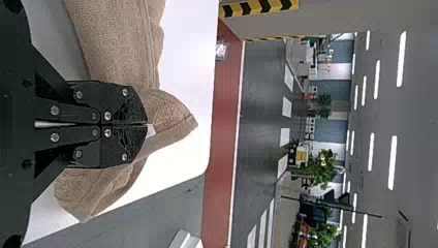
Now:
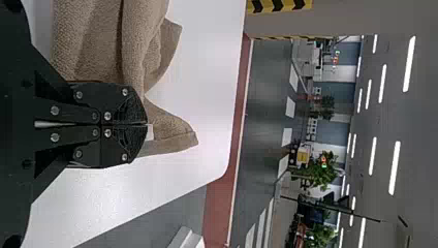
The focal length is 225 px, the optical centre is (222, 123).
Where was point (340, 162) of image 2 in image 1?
[340, 160]
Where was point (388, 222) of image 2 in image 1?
[390, 218]
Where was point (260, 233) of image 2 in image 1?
[262, 233]
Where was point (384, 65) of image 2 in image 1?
[378, 61]
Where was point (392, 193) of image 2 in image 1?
[391, 188]
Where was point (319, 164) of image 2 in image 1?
[319, 163]
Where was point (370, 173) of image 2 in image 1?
[369, 169]
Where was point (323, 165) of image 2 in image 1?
[323, 164]
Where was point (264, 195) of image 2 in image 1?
[265, 196]
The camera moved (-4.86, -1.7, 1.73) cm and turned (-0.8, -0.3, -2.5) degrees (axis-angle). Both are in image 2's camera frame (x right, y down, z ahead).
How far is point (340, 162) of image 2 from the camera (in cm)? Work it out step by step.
Match in image 1: (340, 160)
Lens distortion: small
Corrected for the turn = (340, 160) rotated by (0.8, 0.3, 2.5) degrees = (340, 162)
Shift in x = 340 − 340 = 0 px, too small to triangulate
Depth ≈ 1393.3 cm
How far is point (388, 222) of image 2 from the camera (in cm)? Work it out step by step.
Match in image 1: (390, 218)
Lens distortion: small
Corrected for the turn = (390, 218) rotated by (0.8, 0.3, 2.5) degrees = (387, 222)
Shift in x = 387 − 388 = -1 px, too small to triangulate
Depth ≈ 518.5 cm
